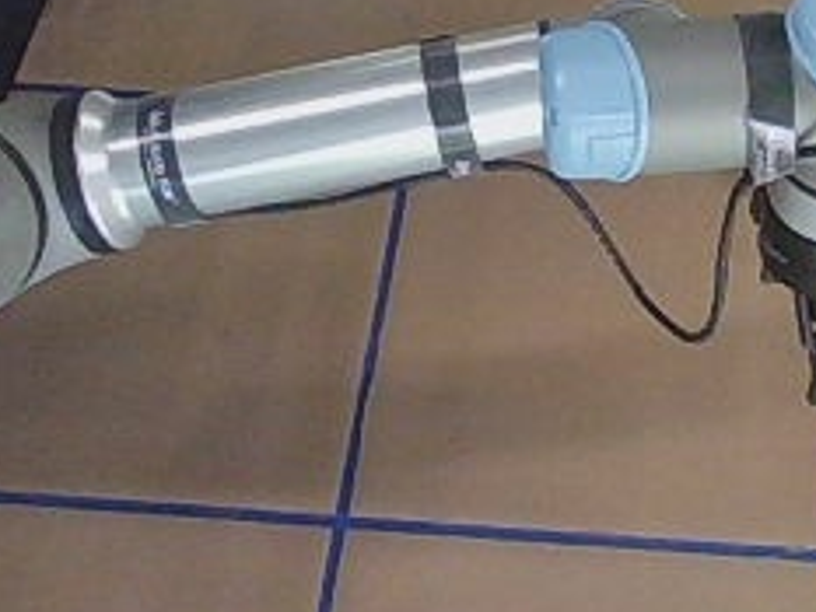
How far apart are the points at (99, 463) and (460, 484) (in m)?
0.29
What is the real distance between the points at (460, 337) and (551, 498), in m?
0.16
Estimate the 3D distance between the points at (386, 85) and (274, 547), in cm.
46.5
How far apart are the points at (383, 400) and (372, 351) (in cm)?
4.6
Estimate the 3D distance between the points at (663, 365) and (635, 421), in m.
0.06
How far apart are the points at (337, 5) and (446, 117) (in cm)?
65.2
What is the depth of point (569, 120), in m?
0.60
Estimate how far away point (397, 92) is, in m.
0.72
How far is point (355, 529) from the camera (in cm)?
101.8
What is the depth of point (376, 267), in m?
1.15
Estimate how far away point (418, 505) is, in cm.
102.9
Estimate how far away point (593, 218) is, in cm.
118.2
